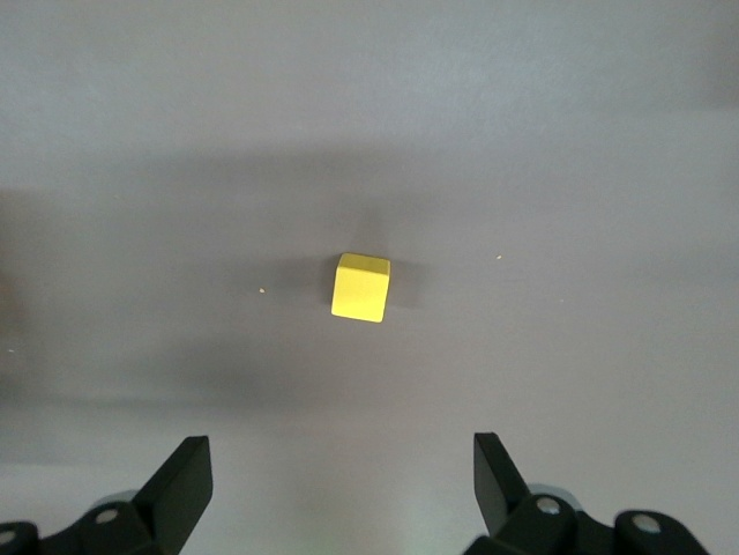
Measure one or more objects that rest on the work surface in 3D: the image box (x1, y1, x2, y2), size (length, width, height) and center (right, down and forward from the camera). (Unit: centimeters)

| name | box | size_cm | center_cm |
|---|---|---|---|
| yellow cube | [331, 253, 390, 323] | [5.3, 4.9, 4.8] | [-0.6, 0.6, 43.8] |

